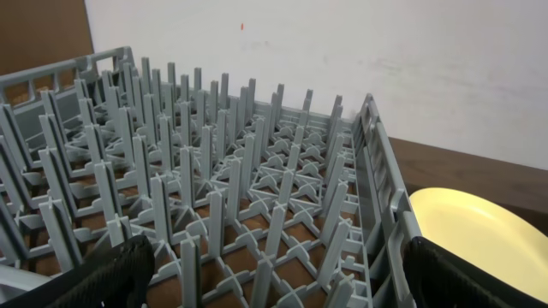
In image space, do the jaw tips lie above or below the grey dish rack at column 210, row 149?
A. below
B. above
A.
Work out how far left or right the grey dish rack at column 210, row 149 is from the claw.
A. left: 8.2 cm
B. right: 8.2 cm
A.
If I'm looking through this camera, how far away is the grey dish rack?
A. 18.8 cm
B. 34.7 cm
B.
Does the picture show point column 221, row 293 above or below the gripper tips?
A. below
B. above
A.
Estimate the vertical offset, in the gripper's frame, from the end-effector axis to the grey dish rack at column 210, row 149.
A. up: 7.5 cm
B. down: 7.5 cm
B.
